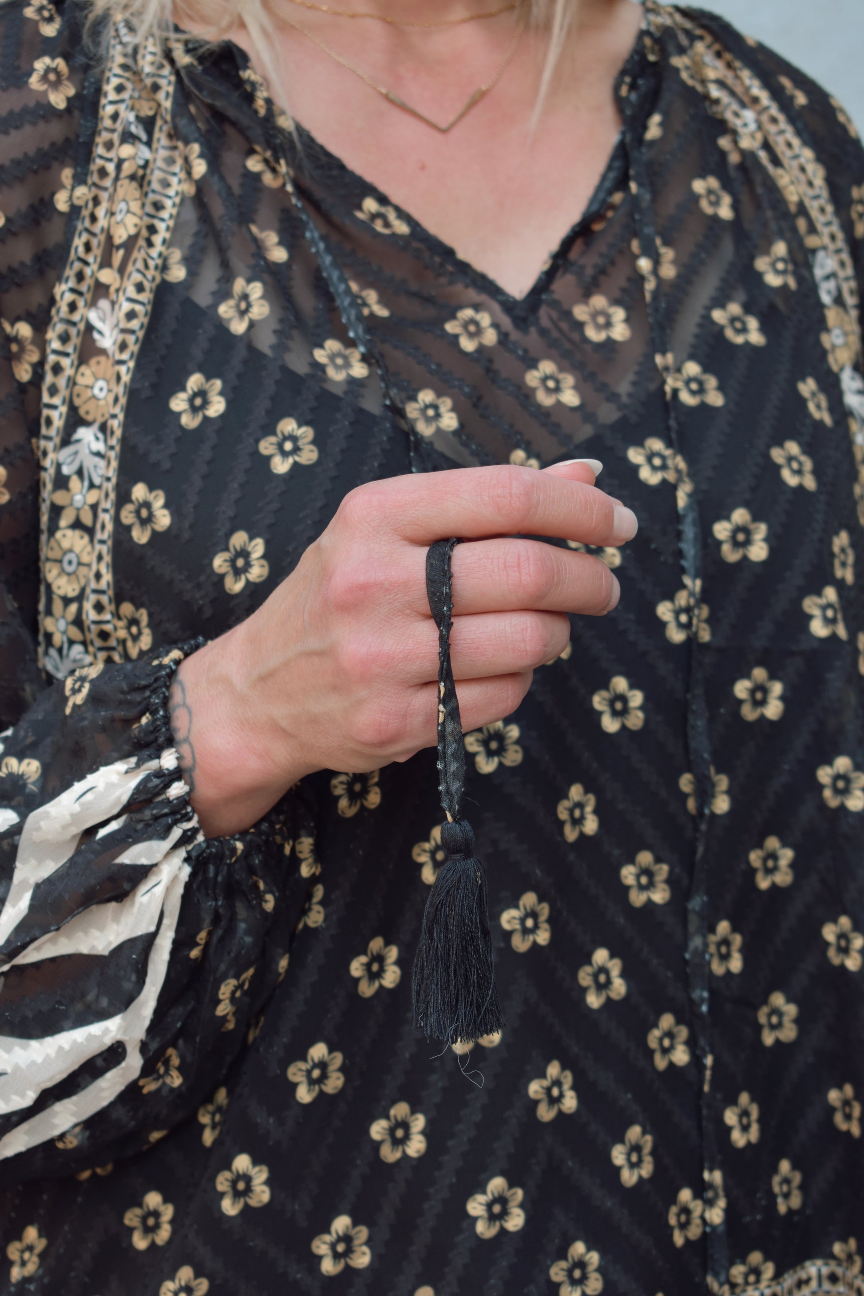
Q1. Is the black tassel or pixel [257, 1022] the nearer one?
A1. the black tassel

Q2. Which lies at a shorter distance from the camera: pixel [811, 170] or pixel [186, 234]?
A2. pixel [186, 234]

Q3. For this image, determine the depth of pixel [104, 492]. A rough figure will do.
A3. approximately 53cm

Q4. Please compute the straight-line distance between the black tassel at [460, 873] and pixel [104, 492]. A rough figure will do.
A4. approximately 21cm

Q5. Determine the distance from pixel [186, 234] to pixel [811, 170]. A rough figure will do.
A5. approximately 29cm

